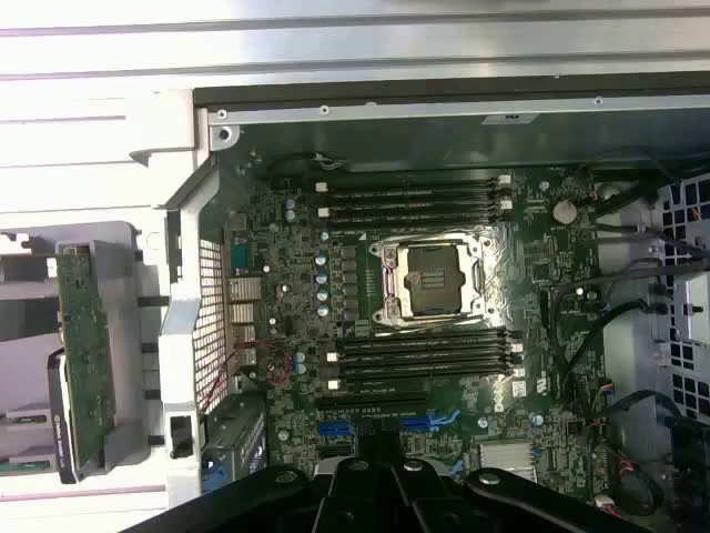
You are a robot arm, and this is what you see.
Looking at this photo, what's the depth of the processor socket at <427, 278> in cm? -> 36.1 cm
How far back from the lens is point <462, 91> in cm? -> 21.6 cm
Need depth of the motherboard at <288, 333> from the camera. [cm] -> 35.7 cm
From the camera, how far is point <272, 81> in cm? -> 38.3 cm
Check: point <648, 148> nearer than 50 cm to camera? -> Yes
How much further from the camera does point <377, 400> appear to be than point <180, 220> in cm? -> 13.3 cm
distance from camera to point <239, 36> in cm? -> 38.3 cm
How far from point <648, 148> is the processor socket at <427, 278> in cm? -> 18.8 cm
